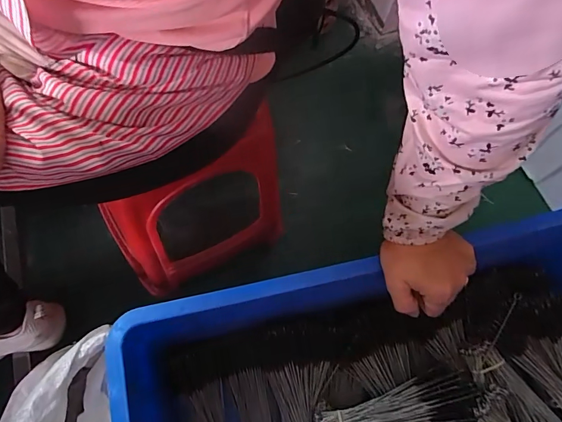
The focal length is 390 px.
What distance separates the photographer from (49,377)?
371mm

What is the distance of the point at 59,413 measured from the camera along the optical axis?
0.375m

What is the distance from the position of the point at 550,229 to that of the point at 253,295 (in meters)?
0.412

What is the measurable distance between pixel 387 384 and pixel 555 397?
0.214 m

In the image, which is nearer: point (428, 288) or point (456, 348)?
point (428, 288)

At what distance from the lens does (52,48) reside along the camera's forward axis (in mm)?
289

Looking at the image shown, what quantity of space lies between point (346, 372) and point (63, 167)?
18.14 inches

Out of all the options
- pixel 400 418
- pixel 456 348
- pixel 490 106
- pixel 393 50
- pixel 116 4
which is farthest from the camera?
pixel 393 50

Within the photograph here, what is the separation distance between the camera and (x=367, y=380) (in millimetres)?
544

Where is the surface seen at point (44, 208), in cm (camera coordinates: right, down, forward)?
(-55.2, -0.6, 85.1)

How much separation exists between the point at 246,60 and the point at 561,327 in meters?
0.526

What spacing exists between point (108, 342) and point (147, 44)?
0.278 m

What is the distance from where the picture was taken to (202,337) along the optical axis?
509 mm

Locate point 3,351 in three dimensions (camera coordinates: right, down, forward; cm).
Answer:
(-47.8, 24.3, 61.4)

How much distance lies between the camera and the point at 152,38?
304 millimetres

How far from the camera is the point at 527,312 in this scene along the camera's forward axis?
22.08 inches

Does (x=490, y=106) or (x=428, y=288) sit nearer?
(x=490, y=106)

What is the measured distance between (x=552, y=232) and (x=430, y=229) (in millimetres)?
281

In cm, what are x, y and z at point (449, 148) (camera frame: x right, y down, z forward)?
(12.7, -4.7, 31.9)

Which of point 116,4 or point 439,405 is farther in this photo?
point 439,405

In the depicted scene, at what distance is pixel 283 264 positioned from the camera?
0.956 metres

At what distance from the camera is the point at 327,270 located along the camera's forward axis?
1.400 feet

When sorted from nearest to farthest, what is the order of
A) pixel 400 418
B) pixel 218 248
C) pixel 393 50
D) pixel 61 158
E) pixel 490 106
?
pixel 490 106 < pixel 61 158 < pixel 400 418 < pixel 218 248 < pixel 393 50
